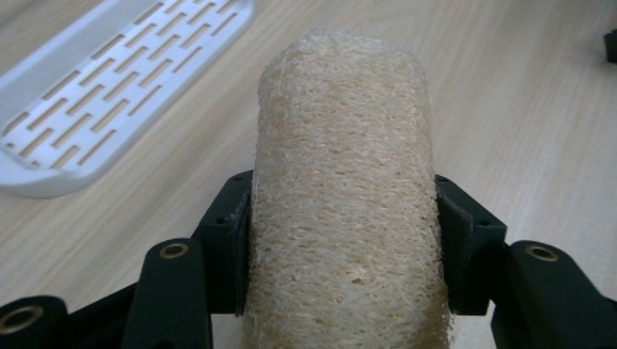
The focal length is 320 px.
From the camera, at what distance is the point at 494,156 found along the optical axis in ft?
0.483

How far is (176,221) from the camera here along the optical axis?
0.134m

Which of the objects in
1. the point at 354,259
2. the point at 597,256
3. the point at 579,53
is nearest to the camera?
the point at 354,259

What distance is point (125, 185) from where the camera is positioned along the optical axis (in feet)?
0.462

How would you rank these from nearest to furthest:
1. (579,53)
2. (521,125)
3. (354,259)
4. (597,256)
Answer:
1. (354,259)
2. (597,256)
3. (521,125)
4. (579,53)

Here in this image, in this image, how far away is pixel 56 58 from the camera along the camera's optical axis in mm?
158

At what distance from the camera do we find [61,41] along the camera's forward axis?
0.157 m

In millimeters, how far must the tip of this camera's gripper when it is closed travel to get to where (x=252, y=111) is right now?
70

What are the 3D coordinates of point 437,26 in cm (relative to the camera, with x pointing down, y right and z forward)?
(-8.6, 7.6, 18.3)

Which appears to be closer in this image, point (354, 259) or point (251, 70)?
point (354, 259)

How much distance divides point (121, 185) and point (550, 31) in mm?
245

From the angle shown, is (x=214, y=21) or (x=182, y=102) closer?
(x=182, y=102)

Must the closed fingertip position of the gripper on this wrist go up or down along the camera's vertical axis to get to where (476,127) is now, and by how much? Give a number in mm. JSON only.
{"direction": "up", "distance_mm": 30}

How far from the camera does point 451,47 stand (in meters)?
0.176

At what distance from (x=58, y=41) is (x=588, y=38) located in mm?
286

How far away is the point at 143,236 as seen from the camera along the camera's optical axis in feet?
0.430

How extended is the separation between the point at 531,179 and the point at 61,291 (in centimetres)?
20.4

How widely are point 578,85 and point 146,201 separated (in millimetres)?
223

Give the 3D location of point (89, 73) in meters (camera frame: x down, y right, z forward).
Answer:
(-0.054, -0.116, 0.166)

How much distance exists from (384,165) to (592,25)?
0.698 feet

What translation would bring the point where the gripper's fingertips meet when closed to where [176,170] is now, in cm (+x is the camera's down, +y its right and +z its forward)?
(-0.8, -7.0, 3.1)

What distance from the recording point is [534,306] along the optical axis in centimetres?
5.2

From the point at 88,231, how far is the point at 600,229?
8.50 inches

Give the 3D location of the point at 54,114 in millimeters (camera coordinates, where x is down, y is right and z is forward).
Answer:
(-30, -126, 155)

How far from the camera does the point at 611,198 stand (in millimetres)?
138

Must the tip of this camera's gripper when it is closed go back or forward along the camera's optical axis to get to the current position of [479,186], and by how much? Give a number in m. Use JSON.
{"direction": "forward", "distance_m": 0.028}

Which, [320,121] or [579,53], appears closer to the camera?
[320,121]
